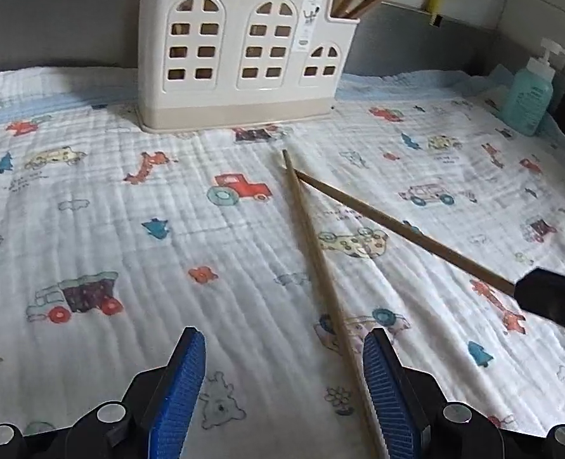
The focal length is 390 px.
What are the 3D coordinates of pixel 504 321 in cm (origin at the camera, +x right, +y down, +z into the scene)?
(14.9, 6.1, 22.7)

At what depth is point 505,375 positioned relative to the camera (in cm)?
19.5

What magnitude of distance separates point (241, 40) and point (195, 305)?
0.208m

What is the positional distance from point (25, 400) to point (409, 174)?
333 millimetres

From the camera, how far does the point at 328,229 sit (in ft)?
0.855

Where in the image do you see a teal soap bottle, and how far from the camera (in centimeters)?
(530, 98), 48.4 centimeters

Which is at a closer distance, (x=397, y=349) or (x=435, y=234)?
(x=397, y=349)

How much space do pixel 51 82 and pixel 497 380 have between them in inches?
17.57

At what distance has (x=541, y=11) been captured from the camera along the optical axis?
0.502m

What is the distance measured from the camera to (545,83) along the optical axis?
0.467m

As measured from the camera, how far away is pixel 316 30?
30.7 cm

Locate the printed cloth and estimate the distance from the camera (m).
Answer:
[25,222], 0.212 m

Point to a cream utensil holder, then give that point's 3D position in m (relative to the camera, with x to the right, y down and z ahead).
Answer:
(245, 49), at (-0.030, -0.145, 0.291)

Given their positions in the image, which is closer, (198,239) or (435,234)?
(198,239)

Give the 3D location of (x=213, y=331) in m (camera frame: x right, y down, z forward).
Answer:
(-0.035, 0.051, 0.189)

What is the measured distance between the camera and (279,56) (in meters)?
0.310

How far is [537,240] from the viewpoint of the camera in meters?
0.305

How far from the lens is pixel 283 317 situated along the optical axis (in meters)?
0.203

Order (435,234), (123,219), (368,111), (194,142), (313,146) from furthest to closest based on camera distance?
(368,111) → (313,146) → (194,142) → (435,234) → (123,219)

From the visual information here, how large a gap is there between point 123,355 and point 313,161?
211 millimetres
